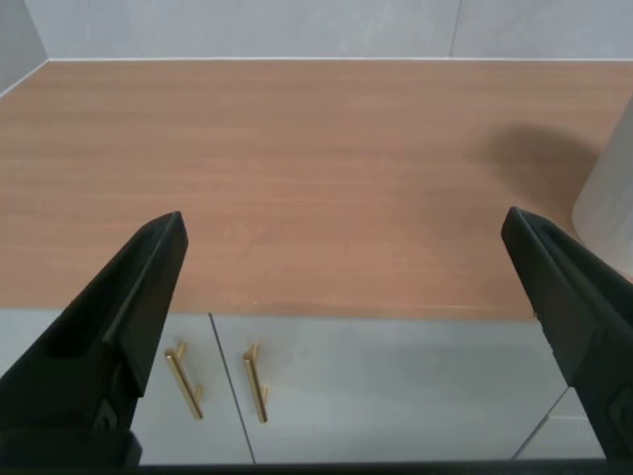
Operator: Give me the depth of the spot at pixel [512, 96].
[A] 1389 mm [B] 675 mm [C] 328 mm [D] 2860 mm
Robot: [B]
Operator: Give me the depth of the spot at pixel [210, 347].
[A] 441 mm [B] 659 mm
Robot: [A]
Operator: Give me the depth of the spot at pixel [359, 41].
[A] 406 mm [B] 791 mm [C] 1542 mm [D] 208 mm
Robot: [B]
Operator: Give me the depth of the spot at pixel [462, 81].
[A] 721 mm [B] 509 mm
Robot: [A]
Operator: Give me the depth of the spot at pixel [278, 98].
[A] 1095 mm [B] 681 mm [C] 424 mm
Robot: [B]
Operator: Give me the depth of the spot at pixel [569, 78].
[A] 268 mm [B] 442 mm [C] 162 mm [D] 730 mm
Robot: [D]
